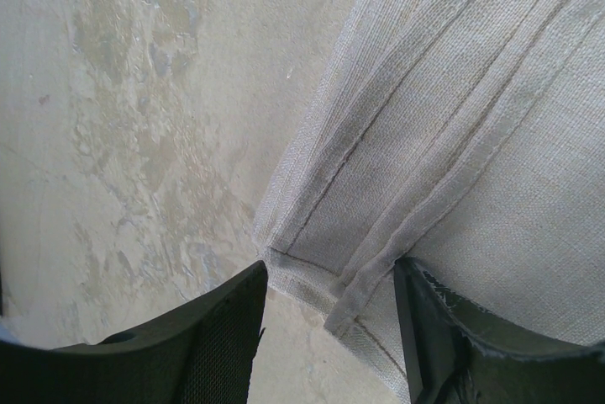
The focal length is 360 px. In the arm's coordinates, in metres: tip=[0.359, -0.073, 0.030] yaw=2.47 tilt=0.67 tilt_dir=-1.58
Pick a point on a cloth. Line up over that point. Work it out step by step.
Cloth: pixel (495, 155)
Spot straight below the gripper: (353, 251)
Gap right in the image ≈ 0.054 m
Gap up in the image ≈ 0.048 m
Image right, in the arm's axes = (cos(yaw), sin(yaw)) = (cos(2.47), sin(2.47)) = (-0.783, 0.622)
Image up, in the arm's axes = (-sin(yaw), cos(yaw)) = (-0.622, -0.783)
Move = gap right * image right + gap up * image up = 0.054 * (-0.783, 0.622) + 0.048 * (-0.622, -0.783) = (-0.072, -0.004) m
New position = tip + move = (0.359, -0.073) + (-0.072, -0.004) = (0.287, -0.077) m
Length of the move = sqrt((-0.072)^2 + (-0.004)^2) = 0.072 m
Lined up before the move (within 0.02 m)? 0.072 >= 0.02, so no
